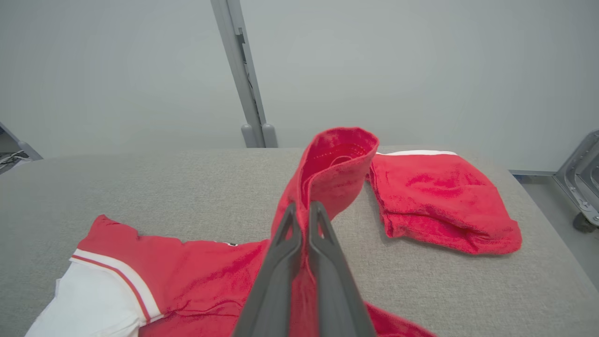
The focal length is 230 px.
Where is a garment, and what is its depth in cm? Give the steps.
Location: (441, 207)
Edge pixels: (371, 184), (506, 212)
Apparent size = √((506 − 371)² + (212 − 184)²) = 138 px
Actual size ≈ 15.6 cm
Depth = focal length × actual size / apparent size = 230 × 15.6 / 138 = 26.0 cm
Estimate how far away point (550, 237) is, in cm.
26.3
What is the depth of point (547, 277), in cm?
22.9
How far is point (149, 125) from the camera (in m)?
0.801
